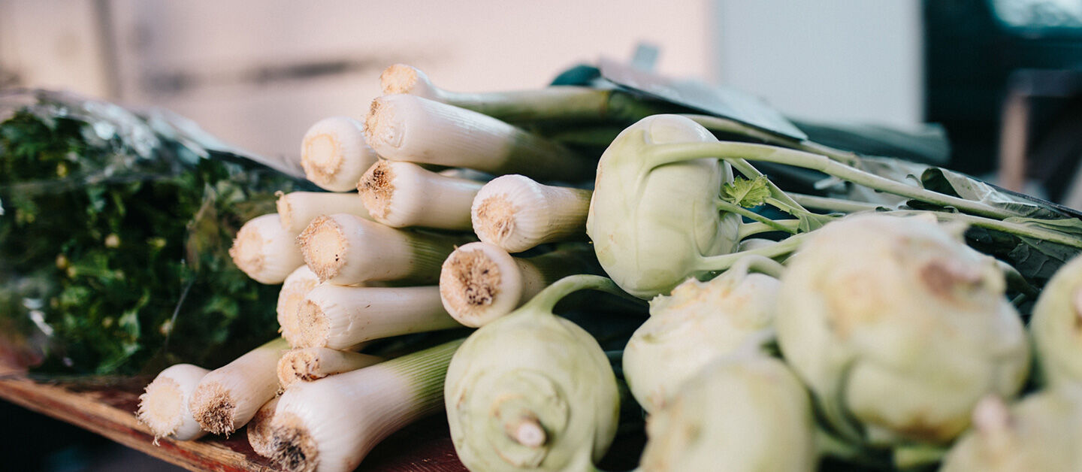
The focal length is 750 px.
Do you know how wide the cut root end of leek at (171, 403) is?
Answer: 3.3 cm
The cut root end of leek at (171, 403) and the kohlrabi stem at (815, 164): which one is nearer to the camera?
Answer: the kohlrabi stem
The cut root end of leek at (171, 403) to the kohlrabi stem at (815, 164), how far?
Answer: 30.1 cm
